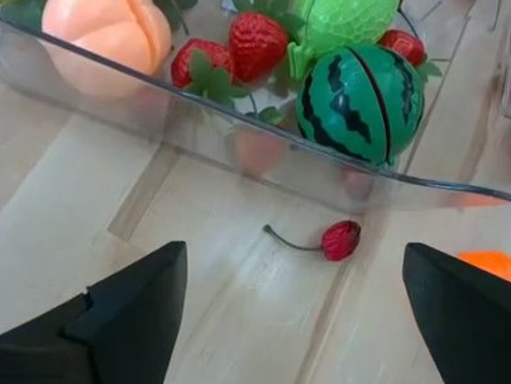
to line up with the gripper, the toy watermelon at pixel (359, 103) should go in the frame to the left.
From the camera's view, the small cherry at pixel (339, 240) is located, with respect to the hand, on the right.
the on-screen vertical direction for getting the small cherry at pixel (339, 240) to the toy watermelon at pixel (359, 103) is up
